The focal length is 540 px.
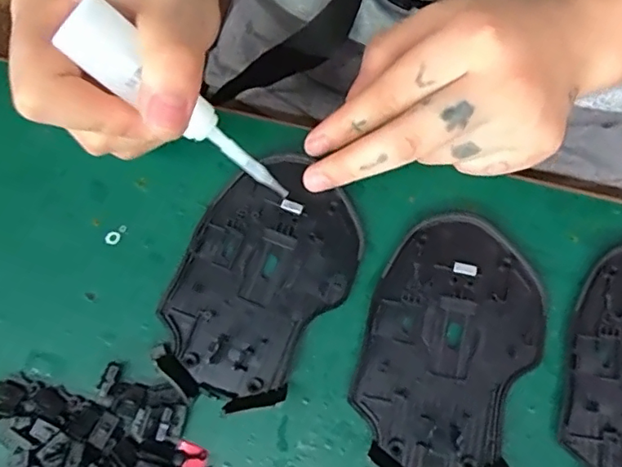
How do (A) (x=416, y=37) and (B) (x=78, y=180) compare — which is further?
(B) (x=78, y=180)

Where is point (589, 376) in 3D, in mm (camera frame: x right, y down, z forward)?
(121, 62, 233)

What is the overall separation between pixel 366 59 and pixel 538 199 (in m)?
0.104

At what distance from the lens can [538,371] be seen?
0.233 m

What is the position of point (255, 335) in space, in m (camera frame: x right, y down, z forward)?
(-0.025, 0.046, 0.242)

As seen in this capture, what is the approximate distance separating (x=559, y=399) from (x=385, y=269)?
0.093 metres

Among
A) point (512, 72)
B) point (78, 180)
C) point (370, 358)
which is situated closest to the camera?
point (512, 72)

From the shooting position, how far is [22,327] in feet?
0.826

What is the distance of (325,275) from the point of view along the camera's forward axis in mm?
246

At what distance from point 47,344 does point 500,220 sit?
21.6 cm

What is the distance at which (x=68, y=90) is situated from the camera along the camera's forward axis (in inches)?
7.47

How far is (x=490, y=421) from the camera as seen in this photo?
230 mm

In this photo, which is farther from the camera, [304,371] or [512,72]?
[304,371]

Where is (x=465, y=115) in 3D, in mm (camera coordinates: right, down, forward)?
(62, -47, 216)

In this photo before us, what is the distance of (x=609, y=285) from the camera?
239mm

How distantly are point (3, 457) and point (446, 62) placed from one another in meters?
0.249

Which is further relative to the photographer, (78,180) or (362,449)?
(78,180)

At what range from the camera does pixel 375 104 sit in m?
0.230

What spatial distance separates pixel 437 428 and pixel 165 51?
0.604 ft

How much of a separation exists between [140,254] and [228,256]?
1.64 inches

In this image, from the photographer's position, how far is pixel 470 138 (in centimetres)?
22.9

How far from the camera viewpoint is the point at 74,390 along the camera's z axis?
24.0 centimetres

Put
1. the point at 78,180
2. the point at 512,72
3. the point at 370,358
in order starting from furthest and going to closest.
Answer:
the point at 78,180 → the point at 370,358 → the point at 512,72
